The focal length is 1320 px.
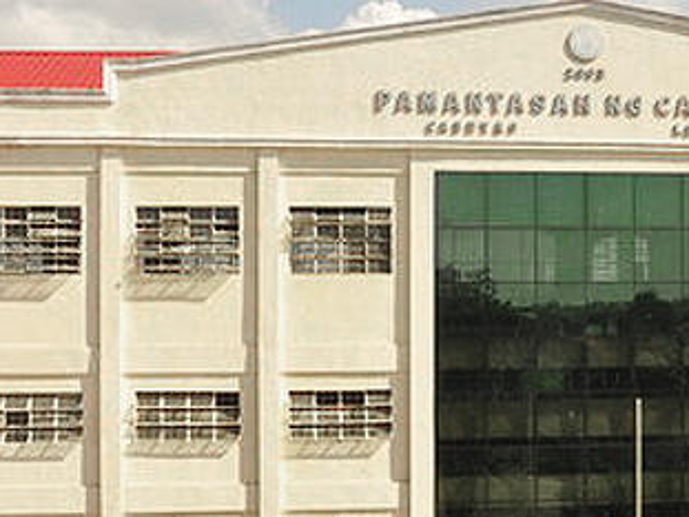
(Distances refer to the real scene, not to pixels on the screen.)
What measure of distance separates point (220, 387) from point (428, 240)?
5156 millimetres

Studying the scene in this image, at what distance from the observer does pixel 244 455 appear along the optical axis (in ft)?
88.6

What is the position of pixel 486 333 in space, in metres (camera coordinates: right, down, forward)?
(2.91, 1.53, 26.95)

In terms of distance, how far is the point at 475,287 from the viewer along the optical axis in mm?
27095

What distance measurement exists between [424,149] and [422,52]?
1999mm

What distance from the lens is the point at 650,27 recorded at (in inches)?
1082

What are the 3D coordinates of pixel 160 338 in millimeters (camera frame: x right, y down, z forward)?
(-3642, 1630, 27258)

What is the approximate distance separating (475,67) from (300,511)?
9.77m

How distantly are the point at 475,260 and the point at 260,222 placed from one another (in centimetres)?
440

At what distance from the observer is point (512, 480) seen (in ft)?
87.6

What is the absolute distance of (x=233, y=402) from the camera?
2718cm

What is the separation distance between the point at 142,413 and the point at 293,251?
444 cm

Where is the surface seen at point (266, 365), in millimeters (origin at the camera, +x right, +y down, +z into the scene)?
(-1529, 2148, 26898)

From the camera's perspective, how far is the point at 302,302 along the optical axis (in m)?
27.3

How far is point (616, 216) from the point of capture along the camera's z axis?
27.2m

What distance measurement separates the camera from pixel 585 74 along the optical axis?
27.4 metres

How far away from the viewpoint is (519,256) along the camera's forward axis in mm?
27096

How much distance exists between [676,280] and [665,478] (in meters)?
4.16
